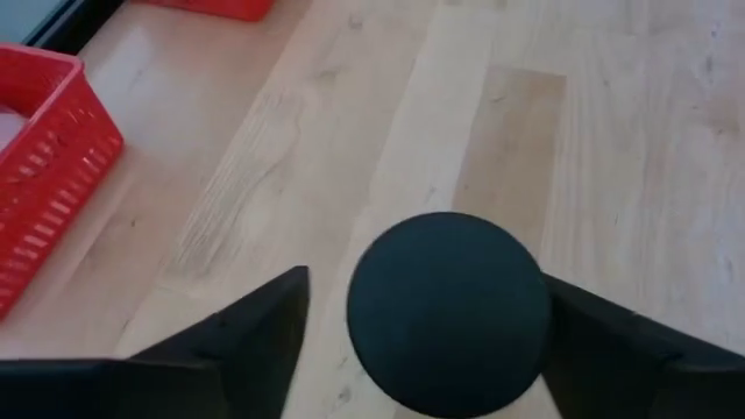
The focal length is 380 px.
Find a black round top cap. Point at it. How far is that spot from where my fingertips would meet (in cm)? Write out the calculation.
Where the fingertips would meet: pixel (410, 279), depth ≈ 11.0 cm
Black round top cap: pixel (448, 300), depth ≈ 8.1 cm
Forward = object depth − fingertip depth = 8.1 − 11.0 = -2.9 cm
Right of the fingertips ≈ 0.6 cm
Down from the fingertips ≈ 0.0 cm
Straight-line distance = √(forward² + right² + down²) = √((-2.9)² + 0.6² + 0.0²) = 3.0 cm
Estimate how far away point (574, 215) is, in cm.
19.3
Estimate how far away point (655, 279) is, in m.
0.176
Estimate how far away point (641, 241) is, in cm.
18.5
